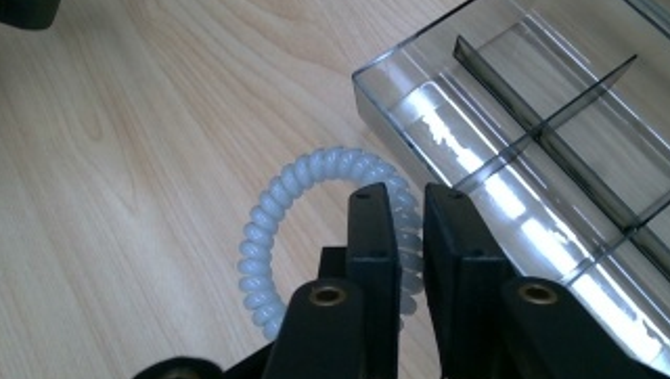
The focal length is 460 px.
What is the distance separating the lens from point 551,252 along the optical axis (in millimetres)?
202

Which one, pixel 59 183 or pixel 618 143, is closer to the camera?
pixel 618 143

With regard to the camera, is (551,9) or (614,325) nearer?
(614,325)

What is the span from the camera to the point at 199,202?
0.231m

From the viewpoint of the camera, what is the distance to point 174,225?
0.229 meters

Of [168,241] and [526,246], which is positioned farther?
[168,241]

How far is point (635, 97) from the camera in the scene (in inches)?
8.68

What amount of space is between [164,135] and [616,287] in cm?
23.3

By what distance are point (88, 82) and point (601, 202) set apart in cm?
27.5

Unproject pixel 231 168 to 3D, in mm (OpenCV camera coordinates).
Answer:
(-52, -11, 236)

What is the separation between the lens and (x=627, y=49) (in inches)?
8.46

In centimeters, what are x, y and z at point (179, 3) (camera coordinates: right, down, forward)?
(-9.2, -11.1, 27.6)

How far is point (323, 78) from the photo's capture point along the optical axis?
247mm

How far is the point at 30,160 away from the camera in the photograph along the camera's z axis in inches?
9.86

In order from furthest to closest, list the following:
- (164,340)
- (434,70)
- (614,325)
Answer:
(434,70), (164,340), (614,325)

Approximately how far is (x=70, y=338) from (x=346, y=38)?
0.202m

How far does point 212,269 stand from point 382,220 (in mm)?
152

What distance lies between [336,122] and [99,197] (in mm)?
126

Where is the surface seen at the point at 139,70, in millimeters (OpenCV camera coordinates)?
(-109, -67, 263)

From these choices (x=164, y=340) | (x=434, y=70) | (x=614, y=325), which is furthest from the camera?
(x=434, y=70)

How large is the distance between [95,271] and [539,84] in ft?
0.789

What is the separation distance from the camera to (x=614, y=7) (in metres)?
0.202

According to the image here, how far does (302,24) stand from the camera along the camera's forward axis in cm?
26.1
